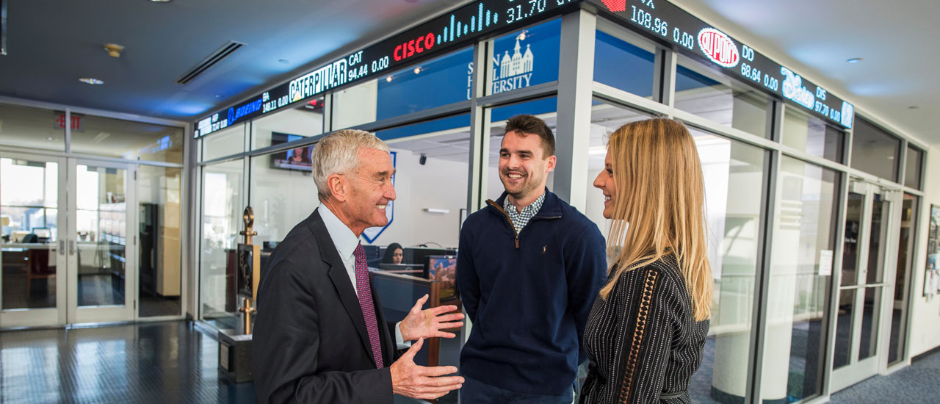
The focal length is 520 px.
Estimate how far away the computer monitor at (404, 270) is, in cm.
388.9
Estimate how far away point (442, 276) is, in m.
3.629
